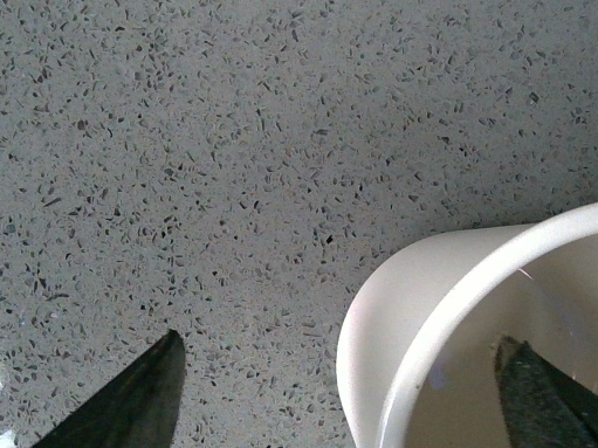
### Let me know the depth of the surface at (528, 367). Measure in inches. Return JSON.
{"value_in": 3.4}

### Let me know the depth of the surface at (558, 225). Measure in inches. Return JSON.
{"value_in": 2.8}

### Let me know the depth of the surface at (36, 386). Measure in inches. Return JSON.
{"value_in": 5.8}

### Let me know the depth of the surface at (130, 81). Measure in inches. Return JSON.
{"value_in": 6.1}

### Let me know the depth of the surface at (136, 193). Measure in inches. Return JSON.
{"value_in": 6.0}

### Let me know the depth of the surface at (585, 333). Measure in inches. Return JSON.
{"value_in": 5.8}

